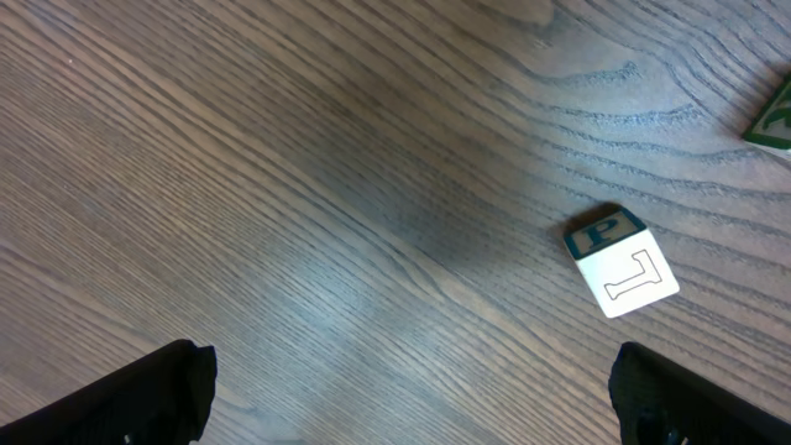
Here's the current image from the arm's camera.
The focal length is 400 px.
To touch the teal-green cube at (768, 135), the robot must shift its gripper 13.7 centimeters to the right, 3.7 centimeters up and 7.5 centimeters forward.
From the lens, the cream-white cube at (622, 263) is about 15.7 centimeters away.
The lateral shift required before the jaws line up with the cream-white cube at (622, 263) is 9.0 centimeters to the right.
